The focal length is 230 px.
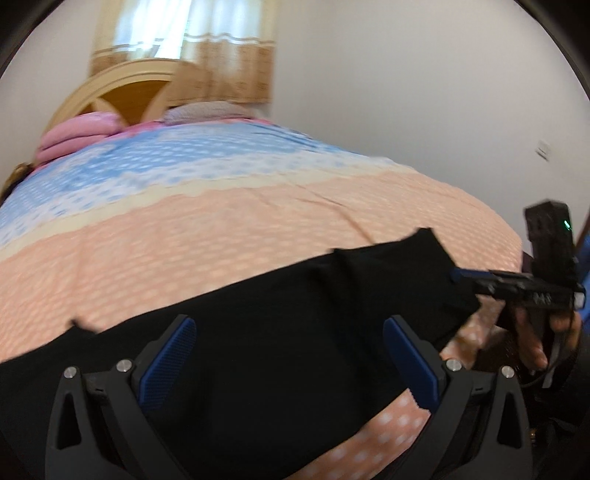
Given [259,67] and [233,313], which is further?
[259,67]

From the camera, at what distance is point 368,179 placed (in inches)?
19.44

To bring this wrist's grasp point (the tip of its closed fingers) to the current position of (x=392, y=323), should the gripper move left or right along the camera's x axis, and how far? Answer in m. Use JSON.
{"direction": "right", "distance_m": 0.049}

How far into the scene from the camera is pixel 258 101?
159.7 centimetres

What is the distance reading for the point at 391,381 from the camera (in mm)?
139

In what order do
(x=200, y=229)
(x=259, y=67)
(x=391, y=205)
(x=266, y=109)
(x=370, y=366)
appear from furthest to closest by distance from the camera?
1. (x=266, y=109)
2. (x=259, y=67)
3. (x=391, y=205)
4. (x=200, y=229)
5. (x=370, y=366)

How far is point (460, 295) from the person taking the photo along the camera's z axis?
0.195 meters

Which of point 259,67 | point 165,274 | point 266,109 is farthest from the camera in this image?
point 266,109

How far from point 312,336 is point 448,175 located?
1378 mm

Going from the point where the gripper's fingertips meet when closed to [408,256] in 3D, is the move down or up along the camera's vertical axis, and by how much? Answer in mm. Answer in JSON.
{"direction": "up", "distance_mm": 29}

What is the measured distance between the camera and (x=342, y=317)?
18.1 centimetres

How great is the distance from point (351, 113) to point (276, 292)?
1745 mm

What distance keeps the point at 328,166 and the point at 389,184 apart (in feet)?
0.556

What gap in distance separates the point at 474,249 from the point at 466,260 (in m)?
0.046

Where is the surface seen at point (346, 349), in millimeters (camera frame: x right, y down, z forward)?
(46, 75, 161)

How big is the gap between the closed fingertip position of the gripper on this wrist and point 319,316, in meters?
0.060

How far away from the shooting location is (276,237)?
0.893 feet

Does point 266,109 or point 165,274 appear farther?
point 266,109

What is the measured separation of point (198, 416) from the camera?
0.363 ft

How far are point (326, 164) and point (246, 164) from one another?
21.7 cm

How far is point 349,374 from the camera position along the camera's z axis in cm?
14.4

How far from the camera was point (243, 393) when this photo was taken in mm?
128

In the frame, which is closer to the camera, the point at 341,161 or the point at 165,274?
the point at 165,274

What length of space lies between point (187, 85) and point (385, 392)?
1.871 meters

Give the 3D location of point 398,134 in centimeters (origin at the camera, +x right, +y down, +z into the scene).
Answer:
(72.7, -77.7, 121.4)

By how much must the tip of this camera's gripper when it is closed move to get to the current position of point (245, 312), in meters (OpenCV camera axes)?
(-0.034, 0.014, 0.045)

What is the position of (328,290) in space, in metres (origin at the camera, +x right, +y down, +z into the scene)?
(0.037, 0.034, 0.198)
